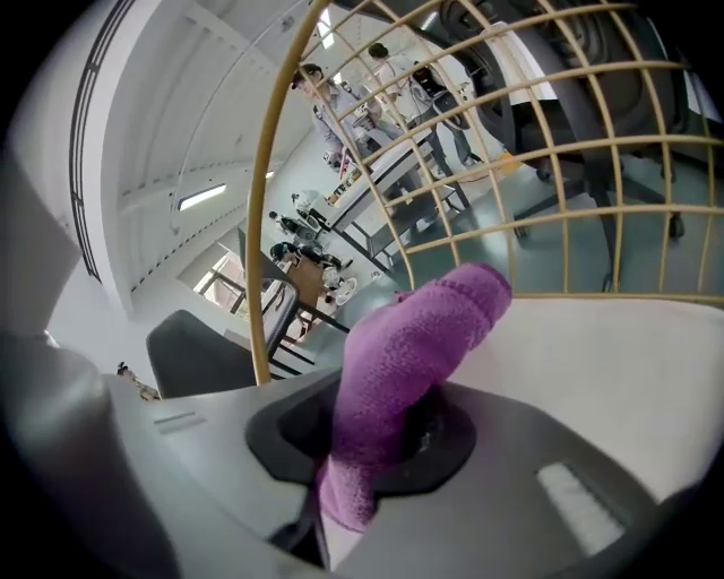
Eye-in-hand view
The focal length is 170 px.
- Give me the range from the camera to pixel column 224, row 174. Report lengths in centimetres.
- 243.8 cm.
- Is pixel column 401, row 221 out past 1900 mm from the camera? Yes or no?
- No.
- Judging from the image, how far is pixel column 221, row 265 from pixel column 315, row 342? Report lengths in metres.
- 3.881 m.
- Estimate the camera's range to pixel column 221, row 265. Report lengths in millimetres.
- 3418 mm.
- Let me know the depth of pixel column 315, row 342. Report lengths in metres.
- 1.294 m.
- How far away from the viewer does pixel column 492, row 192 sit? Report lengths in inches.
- 28.5 in.
